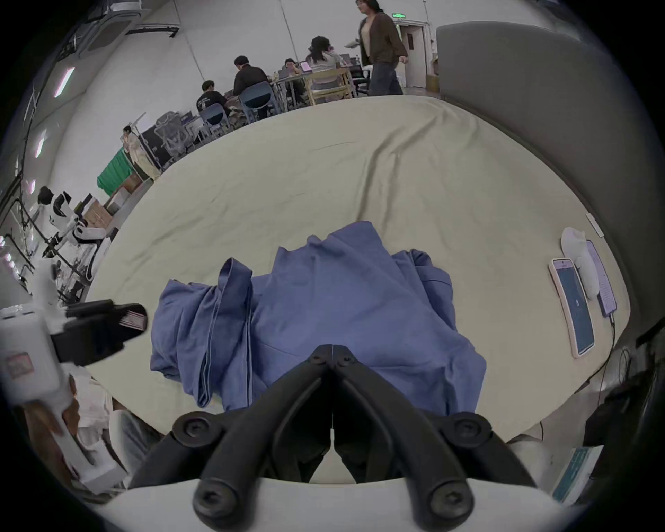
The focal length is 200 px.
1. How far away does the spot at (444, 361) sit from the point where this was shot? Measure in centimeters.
approximately 12.6 centimeters
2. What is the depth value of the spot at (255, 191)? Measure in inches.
approximately 16.1 inches
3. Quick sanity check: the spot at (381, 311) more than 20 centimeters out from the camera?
nope
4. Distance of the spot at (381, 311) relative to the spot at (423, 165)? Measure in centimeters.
approximately 34.6 centimeters
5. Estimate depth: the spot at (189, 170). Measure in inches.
approximately 29.0 inches
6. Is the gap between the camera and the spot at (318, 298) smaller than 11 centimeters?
nope
